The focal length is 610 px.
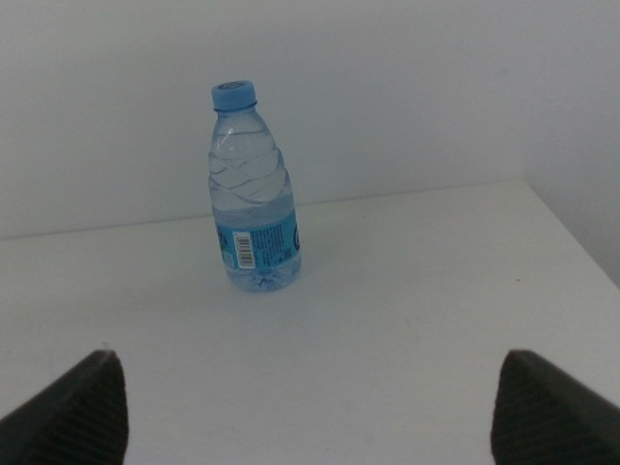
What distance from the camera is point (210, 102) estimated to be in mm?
598

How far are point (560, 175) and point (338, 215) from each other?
230 mm

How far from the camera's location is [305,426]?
354 mm

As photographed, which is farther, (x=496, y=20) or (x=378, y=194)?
(x=378, y=194)

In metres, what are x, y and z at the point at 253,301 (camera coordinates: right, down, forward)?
(-0.045, 0.055, 0.485)

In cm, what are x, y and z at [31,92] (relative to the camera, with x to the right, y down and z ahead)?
(-27.5, -13.9, 59.2)

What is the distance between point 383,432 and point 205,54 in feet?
1.28

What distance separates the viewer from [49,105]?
1.962ft

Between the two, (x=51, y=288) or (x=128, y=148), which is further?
(x=128, y=148)

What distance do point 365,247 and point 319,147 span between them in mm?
132

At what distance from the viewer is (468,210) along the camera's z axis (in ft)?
1.94

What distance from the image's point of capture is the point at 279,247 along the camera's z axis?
47.3 centimetres

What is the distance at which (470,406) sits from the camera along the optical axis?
0.35 metres

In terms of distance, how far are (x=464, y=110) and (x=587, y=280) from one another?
21.8cm

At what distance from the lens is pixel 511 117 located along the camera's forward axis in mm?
606

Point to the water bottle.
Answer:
[250, 194]

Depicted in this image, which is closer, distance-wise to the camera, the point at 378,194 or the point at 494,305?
the point at 494,305

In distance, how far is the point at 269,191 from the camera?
0.46 metres
